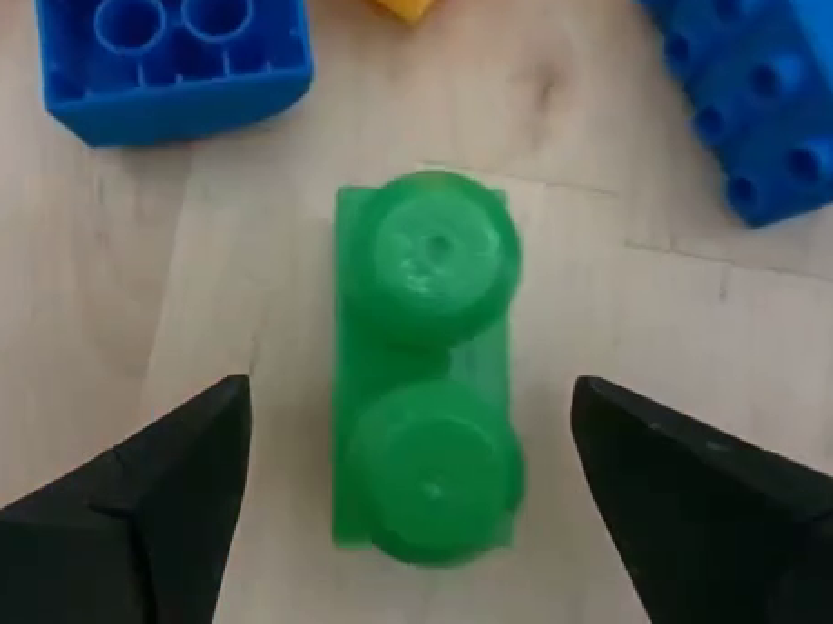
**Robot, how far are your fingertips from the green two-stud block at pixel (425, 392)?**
2.3 centimetres

